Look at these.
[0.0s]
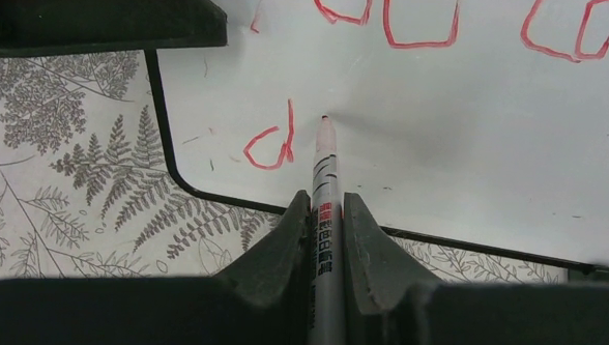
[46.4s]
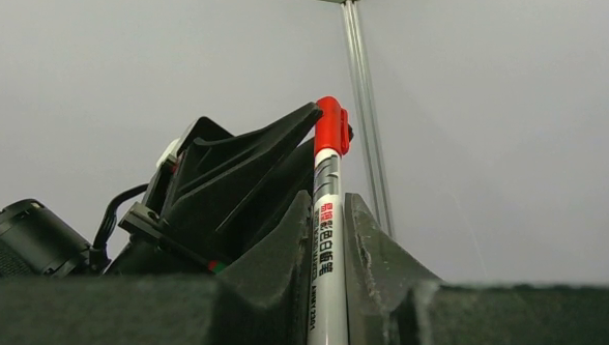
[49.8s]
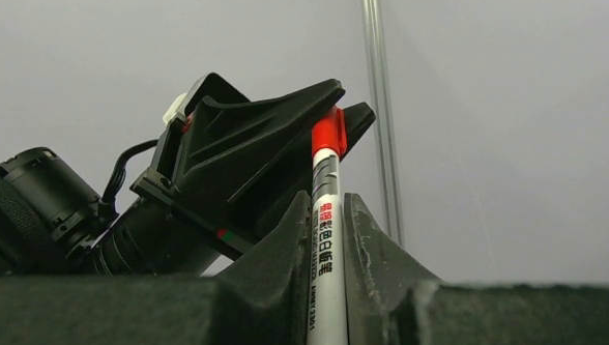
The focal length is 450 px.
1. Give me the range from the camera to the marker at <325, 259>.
111 mm
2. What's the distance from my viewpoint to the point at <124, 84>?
702 mm
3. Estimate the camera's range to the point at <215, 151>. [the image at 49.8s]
216 mm
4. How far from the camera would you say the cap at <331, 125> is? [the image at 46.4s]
185 mm
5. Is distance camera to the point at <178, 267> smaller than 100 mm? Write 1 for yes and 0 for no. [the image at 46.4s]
0
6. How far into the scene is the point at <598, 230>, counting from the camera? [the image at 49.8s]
659 mm
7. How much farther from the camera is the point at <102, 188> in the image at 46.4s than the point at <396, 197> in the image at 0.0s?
453 mm
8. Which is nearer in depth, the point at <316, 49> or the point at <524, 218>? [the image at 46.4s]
the point at <524, 218>
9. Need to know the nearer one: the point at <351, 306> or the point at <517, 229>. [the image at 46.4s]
the point at <351, 306>
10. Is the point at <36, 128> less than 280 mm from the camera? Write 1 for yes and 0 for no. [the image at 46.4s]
0
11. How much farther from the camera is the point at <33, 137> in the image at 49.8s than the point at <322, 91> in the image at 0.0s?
433 mm
